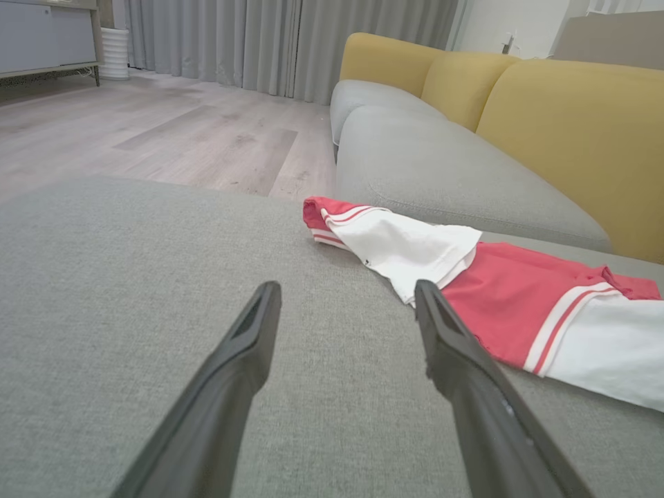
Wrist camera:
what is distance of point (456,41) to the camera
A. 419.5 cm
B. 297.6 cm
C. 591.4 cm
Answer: B. 297.6 cm
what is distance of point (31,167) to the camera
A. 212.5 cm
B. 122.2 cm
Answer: B. 122.2 cm
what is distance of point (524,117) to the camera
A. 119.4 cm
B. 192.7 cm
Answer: A. 119.4 cm
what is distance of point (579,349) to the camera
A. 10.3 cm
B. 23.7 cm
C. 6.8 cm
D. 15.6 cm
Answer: B. 23.7 cm
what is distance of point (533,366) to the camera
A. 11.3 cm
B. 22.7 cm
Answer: B. 22.7 cm
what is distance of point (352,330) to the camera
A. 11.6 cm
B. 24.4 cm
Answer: B. 24.4 cm
